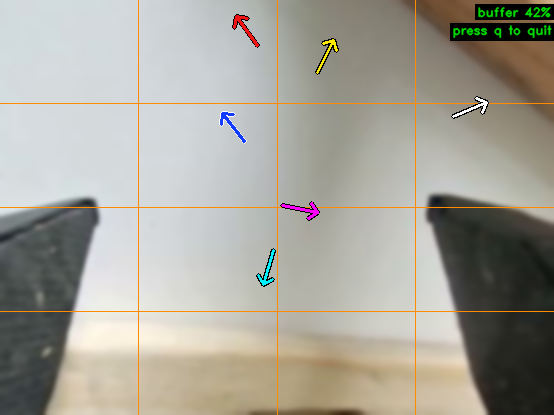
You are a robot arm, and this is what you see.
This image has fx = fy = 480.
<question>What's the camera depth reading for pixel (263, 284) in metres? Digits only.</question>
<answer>0.121</answer>
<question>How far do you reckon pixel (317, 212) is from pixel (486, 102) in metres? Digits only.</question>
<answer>0.071</answer>
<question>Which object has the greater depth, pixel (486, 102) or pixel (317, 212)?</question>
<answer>pixel (486, 102)</answer>
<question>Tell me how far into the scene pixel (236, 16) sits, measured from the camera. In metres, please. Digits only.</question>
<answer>0.122</answer>
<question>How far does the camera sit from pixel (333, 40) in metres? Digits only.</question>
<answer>0.132</answer>
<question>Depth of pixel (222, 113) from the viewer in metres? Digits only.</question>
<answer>0.121</answer>
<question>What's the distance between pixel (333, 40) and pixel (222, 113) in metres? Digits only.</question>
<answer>0.039</answer>
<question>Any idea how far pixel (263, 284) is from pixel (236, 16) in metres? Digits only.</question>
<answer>0.069</answer>
